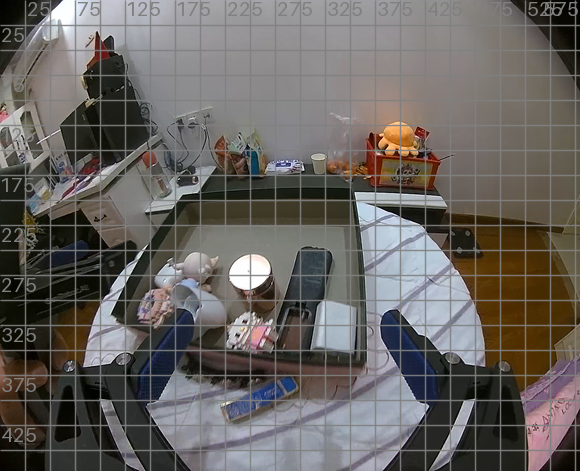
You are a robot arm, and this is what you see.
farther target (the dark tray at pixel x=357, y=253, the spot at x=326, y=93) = The spot at x=326, y=93
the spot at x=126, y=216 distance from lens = 825 mm
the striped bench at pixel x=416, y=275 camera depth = 237 mm
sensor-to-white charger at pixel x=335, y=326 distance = 187 mm
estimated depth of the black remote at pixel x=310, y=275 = 245 mm
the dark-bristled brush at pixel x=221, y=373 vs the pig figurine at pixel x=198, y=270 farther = The pig figurine
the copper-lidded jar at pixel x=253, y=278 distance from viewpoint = 205 mm
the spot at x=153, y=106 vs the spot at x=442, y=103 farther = The spot at x=153, y=106
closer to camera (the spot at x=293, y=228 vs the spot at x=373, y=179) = The spot at x=293, y=228
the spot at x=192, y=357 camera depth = 202 mm
